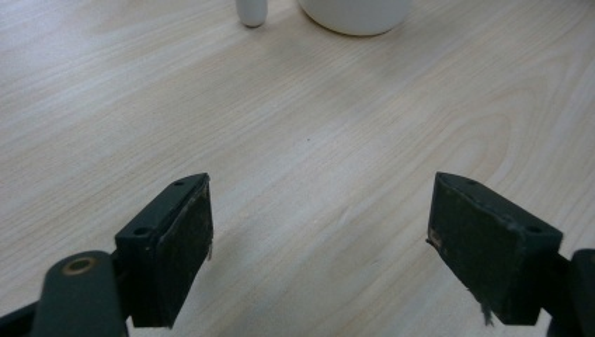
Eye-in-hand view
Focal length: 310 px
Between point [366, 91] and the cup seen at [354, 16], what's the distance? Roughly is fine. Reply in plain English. I get 45 mm.
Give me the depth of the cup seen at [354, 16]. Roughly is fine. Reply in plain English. Somewhere near 167 mm.
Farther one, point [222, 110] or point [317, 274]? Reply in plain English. Point [222, 110], I'd say.
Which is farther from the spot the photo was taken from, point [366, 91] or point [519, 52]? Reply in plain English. The more distant is point [519, 52].
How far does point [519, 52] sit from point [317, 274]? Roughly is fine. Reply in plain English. Somewhere around 186 mm.
